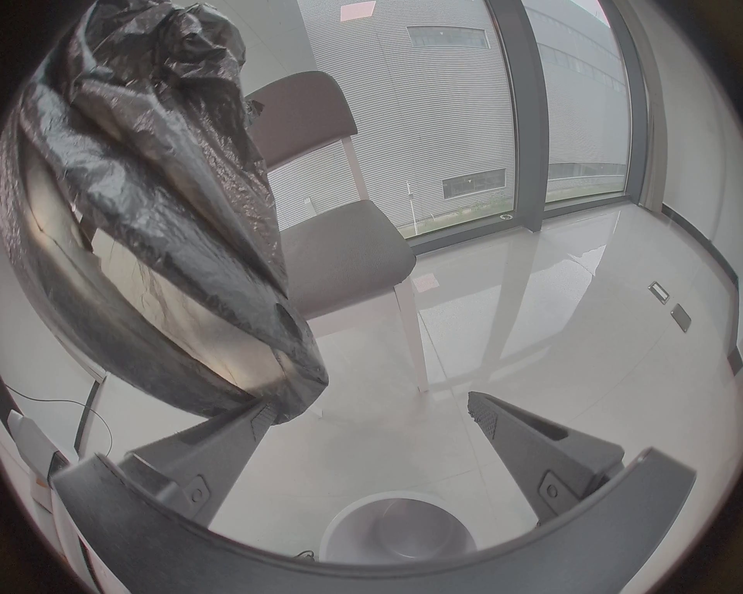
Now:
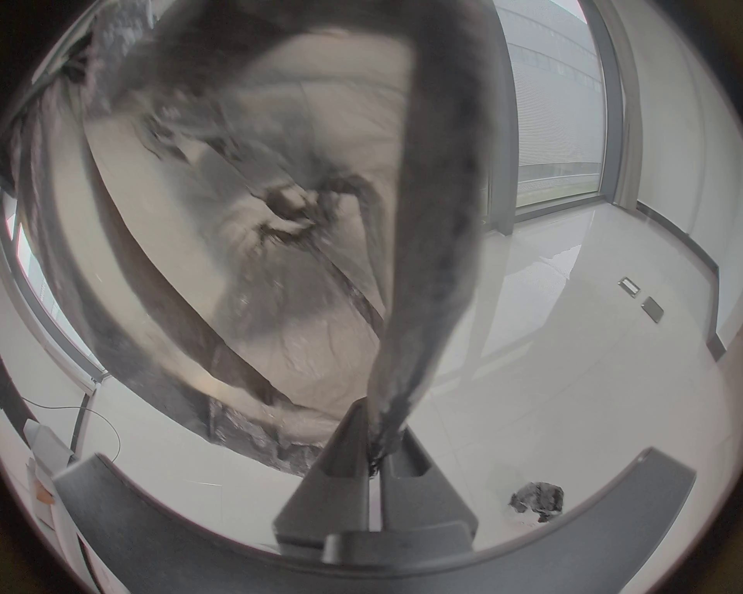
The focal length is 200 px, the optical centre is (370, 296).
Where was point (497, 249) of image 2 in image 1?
[523, 246]
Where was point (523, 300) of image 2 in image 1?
[549, 300]
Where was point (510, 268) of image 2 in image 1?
[535, 266]
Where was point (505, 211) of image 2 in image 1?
[532, 207]
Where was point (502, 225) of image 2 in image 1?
[529, 221]
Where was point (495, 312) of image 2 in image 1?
[520, 311]
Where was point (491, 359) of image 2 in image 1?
[514, 362]
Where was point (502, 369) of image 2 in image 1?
[526, 374]
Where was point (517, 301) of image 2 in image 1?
[543, 301]
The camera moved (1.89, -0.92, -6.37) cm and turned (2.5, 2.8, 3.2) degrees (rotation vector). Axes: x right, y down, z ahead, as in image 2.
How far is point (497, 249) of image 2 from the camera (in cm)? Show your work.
In image 1: (523, 246)
Lens distortion: too large to triangulate
Depth: about 94.5 cm
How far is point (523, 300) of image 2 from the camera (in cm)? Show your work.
In image 1: (549, 300)
Lens distortion: too large to triangulate
Depth: about 68.6 cm
